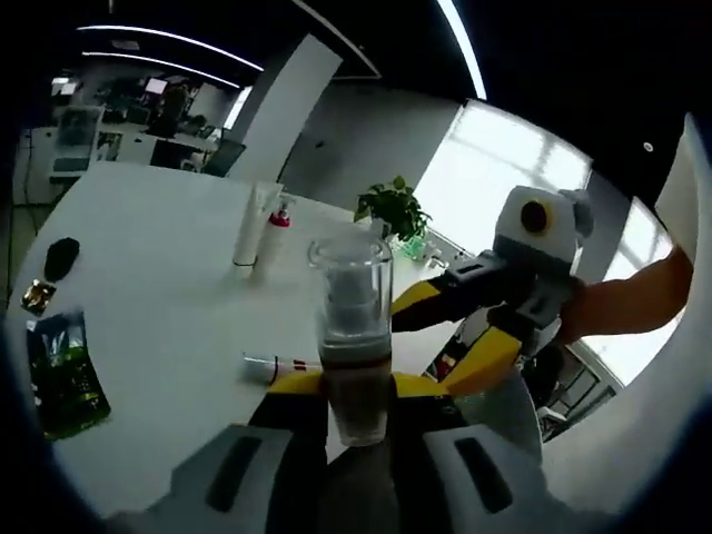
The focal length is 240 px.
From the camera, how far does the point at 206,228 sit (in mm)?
492

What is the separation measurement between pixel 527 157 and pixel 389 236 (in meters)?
2.09

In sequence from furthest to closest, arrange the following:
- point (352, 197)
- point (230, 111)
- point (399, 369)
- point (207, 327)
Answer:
point (230, 111) > point (352, 197) > point (399, 369) > point (207, 327)

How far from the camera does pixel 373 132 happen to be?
2.78 meters

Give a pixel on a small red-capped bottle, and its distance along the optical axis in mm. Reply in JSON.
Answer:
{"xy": [275, 231], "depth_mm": 399}

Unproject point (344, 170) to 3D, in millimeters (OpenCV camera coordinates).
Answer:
(-211, -1317, 3007)

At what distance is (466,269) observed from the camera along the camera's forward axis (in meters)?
0.17

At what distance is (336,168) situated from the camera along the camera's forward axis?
3064 millimetres

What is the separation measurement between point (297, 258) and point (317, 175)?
296.7 cm

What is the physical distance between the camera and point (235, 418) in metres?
0.18

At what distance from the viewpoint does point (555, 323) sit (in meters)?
0.10

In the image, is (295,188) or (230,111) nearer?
(295,188)

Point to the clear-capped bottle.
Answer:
(353,334)

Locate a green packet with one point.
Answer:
(65, 373)

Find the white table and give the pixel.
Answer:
[145, 289]

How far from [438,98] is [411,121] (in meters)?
0.53

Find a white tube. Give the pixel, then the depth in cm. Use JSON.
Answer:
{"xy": [250, 226], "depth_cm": 35.8}

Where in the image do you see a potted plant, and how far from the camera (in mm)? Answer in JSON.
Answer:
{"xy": [395, 207], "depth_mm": 1139}

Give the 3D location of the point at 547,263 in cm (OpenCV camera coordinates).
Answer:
(14.0, -0.3, 13.3)

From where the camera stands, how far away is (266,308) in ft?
1.23

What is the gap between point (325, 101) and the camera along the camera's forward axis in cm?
316.6

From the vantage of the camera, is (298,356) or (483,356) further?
(298,356)

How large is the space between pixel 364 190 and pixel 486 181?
4.920 ft
